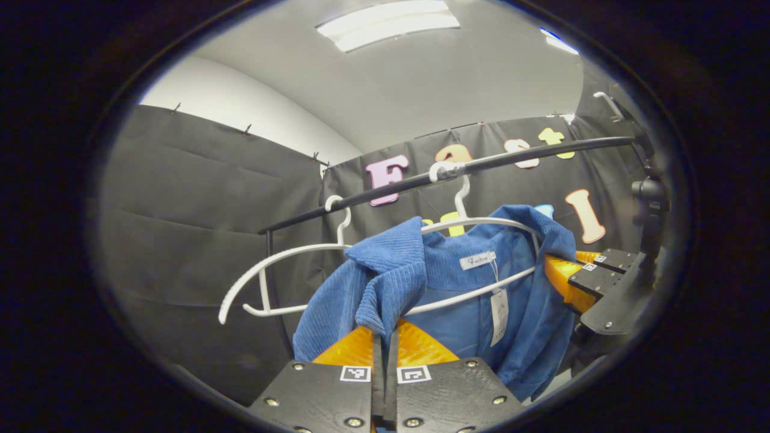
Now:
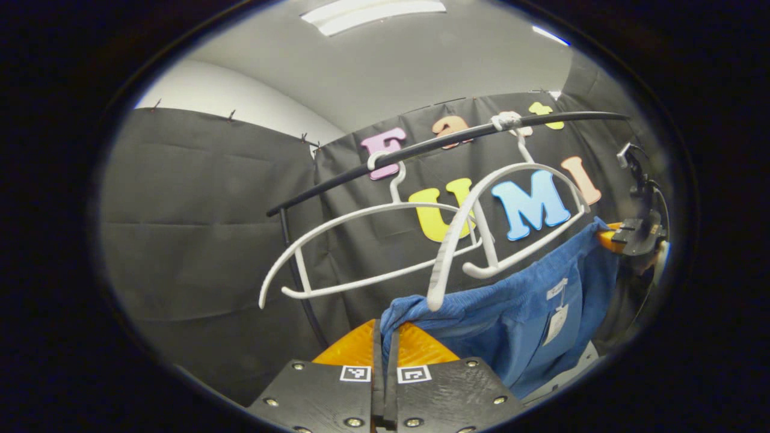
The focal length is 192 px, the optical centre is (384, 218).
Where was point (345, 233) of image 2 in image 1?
[339, 254]
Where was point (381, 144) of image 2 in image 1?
[384, 170]
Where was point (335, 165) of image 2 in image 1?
[340, 187]
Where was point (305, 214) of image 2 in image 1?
[306, 231]
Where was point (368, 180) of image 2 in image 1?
[368, 206]
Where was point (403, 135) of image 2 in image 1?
[406, 162]
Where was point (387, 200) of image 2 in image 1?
[381, 226]
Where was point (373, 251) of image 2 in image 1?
hidden
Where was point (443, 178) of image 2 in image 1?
[439, 210]
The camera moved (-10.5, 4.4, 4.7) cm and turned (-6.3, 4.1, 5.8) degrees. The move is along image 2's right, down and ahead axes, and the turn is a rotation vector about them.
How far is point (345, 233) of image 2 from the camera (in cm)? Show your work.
In image 1: (339, 254)
Lens distortion: small
Without the rotation = (339, 254) rotated by (6.3, -4.1, -5.8) degrees = (328, 238)
Disparity in x = 328 - 345 = -17 px
Pixels from centre = 328 - 384 = -56 px
Depth = (focal length * move right - pixels from centre * move ahead) / disparity = (192 * (-10.5) - (-56) * 4.7) / (-17) = (-2016 - (-263.2)) / (-17) = -1752.8 / (-17) = 103.1 cm
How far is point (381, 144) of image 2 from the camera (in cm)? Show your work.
In image 1: (384, 170)
Lens distortion: too large to triangulate
Depth: about 110.0 cm
